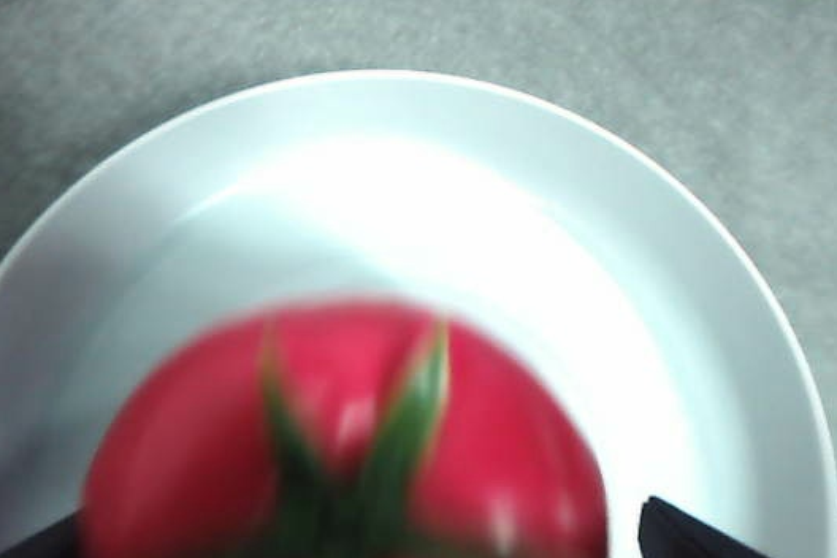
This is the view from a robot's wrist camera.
Q1. Should the jaws be shifted right to match up with the plate at (523, 173)?
A1. Yes.

Q2. How far does the TCP still need to travel forward to reach the level of the plate at (523, 173)? No need to be exact.
A2. 7 centimeters.

Q3. What is the current distance between the fingertips and the tomato at (351, 523)? No need to be exact.
A3. 3 centimeters.

